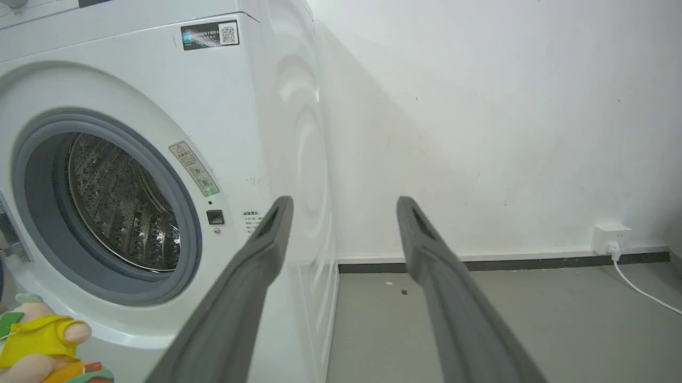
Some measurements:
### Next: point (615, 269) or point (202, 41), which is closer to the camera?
Closer: point (202, 41)

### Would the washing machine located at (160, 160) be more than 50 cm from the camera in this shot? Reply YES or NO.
NO.

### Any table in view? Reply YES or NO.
NO.

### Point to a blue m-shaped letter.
I don't see a blue m-shaped letter.

